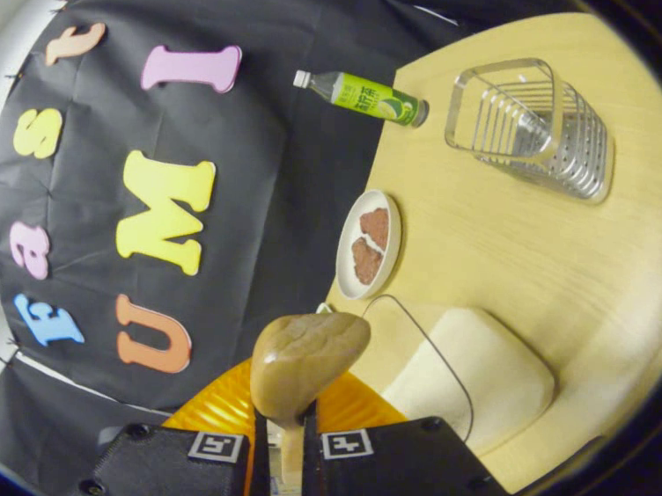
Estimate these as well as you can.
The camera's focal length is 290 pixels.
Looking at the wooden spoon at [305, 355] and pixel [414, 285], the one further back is pixel [414, 285].
